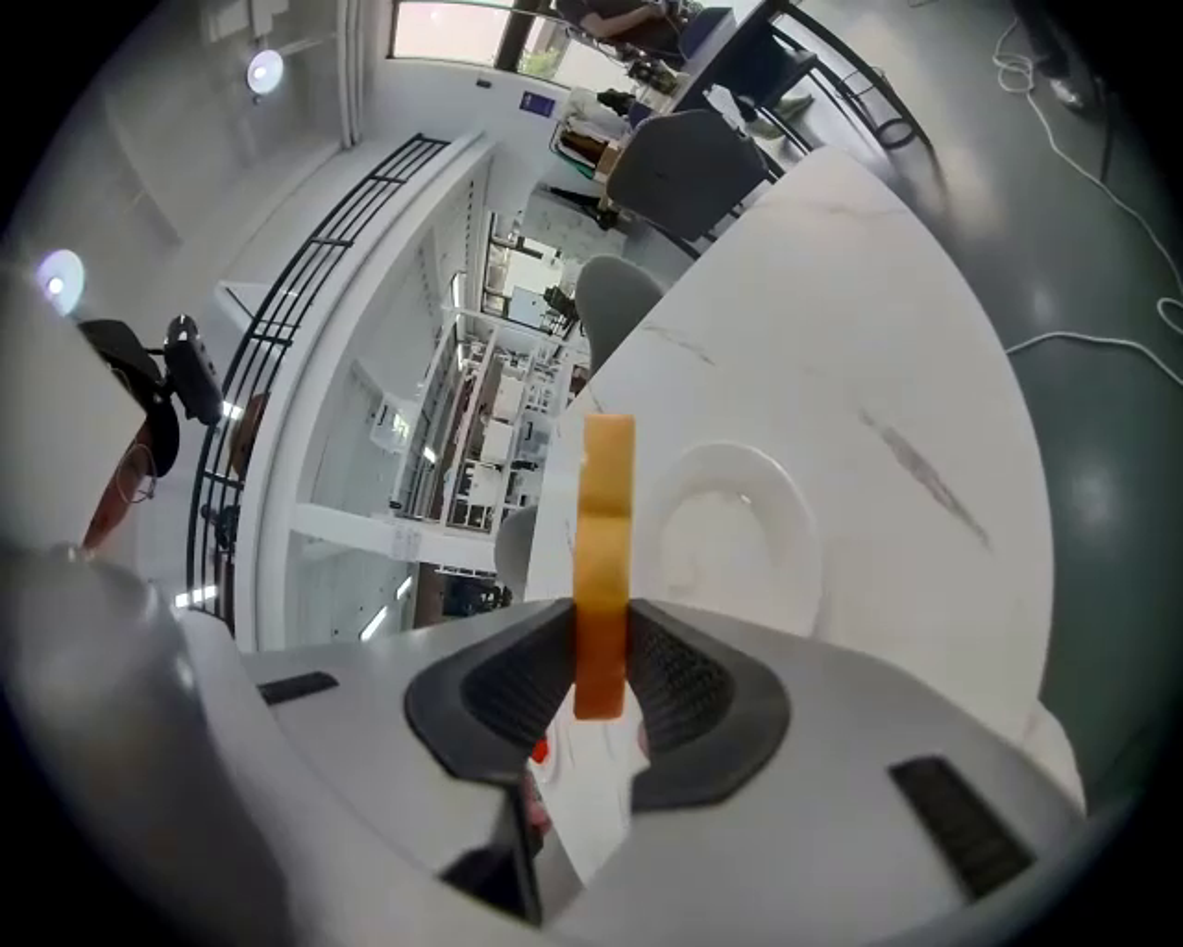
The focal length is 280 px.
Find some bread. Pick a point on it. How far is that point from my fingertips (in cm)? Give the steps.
Where the fingertips would meet: pixel (580, 595), depth ≈ 10.7 cm
Bread: pixel (605, 520), depth ≈ 10.4 cm
Forward = object depth − fingertip depth = 10.4 − 10.7 = -0.3 cm
Right of the fingertips ≈ 1.0 cm
Down from the fingertips ≈ -3.2 cm
Total distance = √(forward² + right² + down²) = √((-0.3)² + 1.0² + (-3.2)²) = 3.4 cm
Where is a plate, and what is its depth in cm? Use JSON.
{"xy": [749, 539], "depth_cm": 13.1}
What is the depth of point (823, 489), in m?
0.101
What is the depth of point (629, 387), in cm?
32.1
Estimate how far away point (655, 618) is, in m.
0.087
